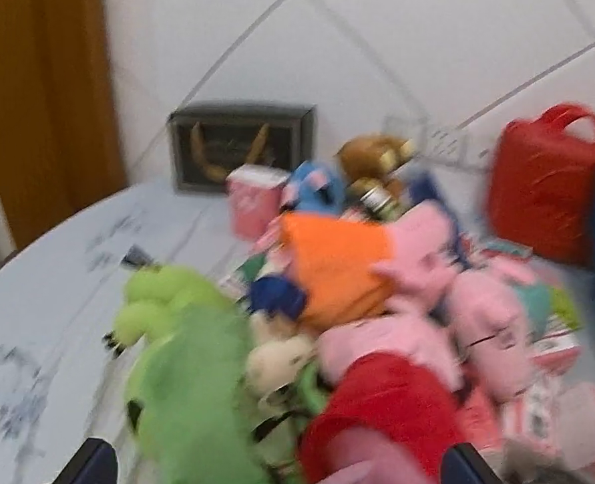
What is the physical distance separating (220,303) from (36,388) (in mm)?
265

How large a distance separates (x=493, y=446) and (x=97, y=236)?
0.715 meters

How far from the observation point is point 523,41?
2.100 ft

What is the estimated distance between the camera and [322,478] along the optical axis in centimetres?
20.1

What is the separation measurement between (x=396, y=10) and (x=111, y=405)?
2.600 feet

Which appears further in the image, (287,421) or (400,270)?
(400,270)

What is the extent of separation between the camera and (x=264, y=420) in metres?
0.289

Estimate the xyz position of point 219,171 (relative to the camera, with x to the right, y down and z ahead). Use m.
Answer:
(-0.153, -0.144, 0.807)

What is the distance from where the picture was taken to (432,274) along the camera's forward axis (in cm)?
38.5

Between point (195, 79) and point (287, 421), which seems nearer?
point (287, 421)

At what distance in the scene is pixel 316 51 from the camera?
0.764 m

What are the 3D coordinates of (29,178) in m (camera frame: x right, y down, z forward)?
(-0.677, -0.198, 0.893)

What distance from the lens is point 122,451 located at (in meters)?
0.337

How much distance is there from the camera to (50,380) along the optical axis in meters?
0.410

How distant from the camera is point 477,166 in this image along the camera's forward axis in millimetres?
782

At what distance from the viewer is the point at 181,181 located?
2.763 feet

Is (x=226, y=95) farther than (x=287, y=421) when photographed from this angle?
Yes

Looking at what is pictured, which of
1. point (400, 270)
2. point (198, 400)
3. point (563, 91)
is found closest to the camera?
point (198, 400)

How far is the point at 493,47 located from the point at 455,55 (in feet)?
0.257

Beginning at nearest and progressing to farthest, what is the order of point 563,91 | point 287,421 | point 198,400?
point 198,400, point 287,421, point 563,91

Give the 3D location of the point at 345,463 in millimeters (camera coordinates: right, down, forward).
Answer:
(27, 118, 198)

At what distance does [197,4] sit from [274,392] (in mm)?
807

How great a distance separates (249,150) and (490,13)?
1.790 feet
